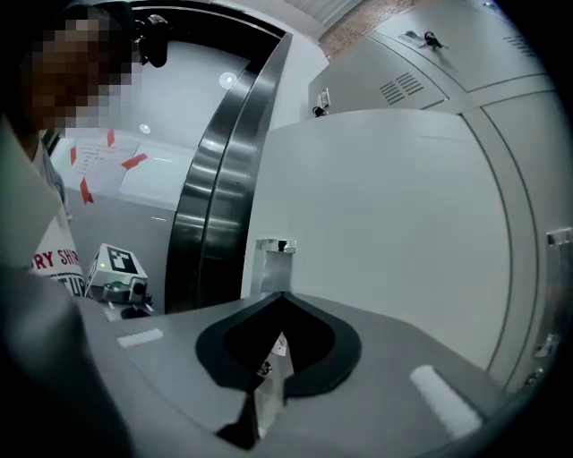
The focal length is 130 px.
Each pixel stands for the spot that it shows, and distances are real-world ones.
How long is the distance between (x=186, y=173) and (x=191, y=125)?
21.1 cm

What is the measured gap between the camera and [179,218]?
0.341 m

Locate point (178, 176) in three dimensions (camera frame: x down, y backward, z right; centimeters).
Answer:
(-16.1, -35.2, -34.7)

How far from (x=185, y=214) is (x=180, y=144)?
0.259 meters

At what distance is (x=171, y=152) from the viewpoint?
0.339 meters

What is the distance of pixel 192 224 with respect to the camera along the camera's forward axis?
0.357m

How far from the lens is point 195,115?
0.385 meters

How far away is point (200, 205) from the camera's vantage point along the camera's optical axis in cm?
37.7

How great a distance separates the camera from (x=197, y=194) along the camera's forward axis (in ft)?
1.233

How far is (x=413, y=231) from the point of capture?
0.374 feet

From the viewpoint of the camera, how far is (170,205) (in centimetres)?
33.4

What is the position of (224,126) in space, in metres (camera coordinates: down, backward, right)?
(-0.401, -0.439, -0.249)

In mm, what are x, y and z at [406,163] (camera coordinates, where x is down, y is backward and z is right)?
(-79, -126, 147)

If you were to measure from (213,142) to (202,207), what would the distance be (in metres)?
0.250

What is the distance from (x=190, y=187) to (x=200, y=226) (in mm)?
132

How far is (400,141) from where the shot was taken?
0.430 feet
